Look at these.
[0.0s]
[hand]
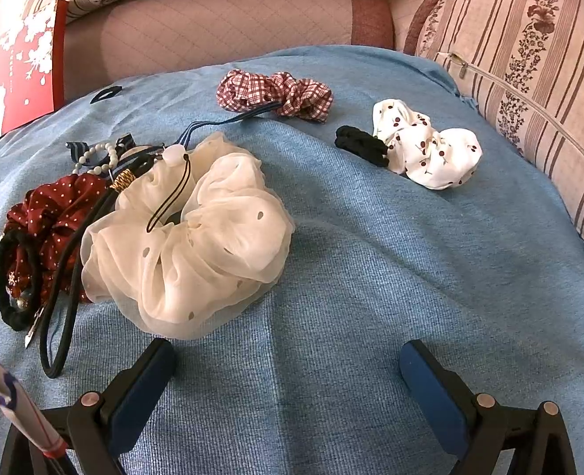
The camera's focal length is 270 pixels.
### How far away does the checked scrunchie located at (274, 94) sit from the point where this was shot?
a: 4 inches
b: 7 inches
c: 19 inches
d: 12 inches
b

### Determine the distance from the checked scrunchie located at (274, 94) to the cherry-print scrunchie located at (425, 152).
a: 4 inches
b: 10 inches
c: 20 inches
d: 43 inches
a

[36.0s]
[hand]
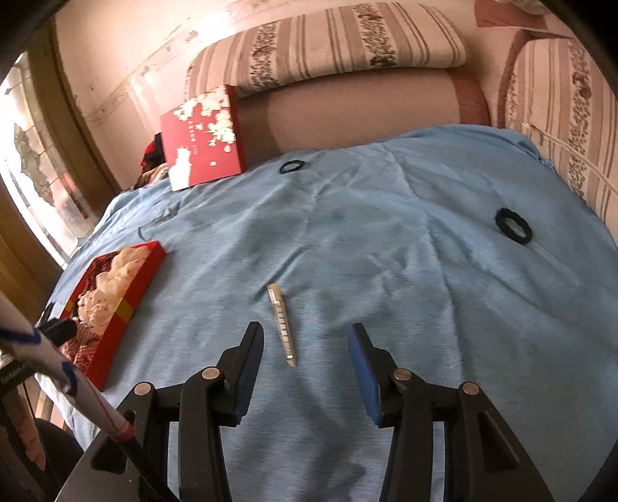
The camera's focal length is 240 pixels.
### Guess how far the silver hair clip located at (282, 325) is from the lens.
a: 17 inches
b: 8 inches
b

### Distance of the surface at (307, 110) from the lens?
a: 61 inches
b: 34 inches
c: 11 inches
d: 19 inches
d

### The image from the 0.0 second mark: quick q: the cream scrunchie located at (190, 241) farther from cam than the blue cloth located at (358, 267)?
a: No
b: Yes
a

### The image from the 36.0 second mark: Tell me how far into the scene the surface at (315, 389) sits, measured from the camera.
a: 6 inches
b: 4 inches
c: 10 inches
a

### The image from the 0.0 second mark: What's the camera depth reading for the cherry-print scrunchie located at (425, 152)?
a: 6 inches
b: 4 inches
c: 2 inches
a

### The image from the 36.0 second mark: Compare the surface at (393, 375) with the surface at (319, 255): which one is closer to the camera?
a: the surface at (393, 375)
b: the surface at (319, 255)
a

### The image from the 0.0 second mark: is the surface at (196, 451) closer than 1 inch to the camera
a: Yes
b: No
b

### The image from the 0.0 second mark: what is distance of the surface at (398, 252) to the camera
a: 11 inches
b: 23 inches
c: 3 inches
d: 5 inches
d

